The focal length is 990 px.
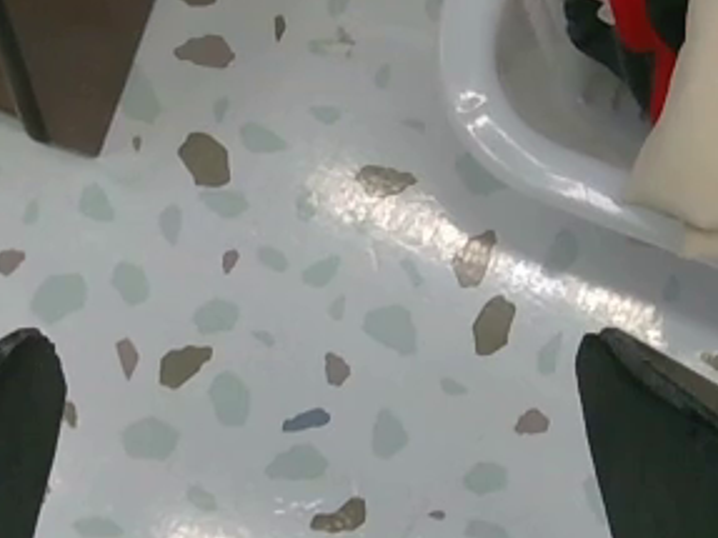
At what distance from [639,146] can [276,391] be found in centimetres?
14.6

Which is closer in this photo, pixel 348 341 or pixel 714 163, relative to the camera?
pixel 714 163

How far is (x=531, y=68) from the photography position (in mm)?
277

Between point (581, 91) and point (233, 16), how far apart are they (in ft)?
0.40

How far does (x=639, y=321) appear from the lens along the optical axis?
329 millimetres

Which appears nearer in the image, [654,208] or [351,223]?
[654,208]

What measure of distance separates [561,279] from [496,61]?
118mm

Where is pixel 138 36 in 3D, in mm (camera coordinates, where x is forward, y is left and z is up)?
(339, 77, 81)

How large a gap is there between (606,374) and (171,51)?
24.4 centimetres

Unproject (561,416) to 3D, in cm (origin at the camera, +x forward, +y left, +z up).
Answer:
(33.0, -6.7, -4.9)

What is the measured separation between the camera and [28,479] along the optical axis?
5.16 inches

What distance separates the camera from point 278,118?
0.34m

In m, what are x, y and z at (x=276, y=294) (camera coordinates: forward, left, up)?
(0.336, 0.028, -0.008)

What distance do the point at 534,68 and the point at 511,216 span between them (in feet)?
0.21

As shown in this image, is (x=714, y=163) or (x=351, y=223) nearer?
(x=714, y=163)

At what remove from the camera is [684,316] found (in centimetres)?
32.8

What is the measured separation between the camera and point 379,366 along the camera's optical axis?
334 mm

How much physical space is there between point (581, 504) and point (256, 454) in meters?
0.11

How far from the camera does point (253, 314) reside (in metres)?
0.34

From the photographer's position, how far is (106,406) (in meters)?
0.34

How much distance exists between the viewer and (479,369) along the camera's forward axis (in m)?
0.33
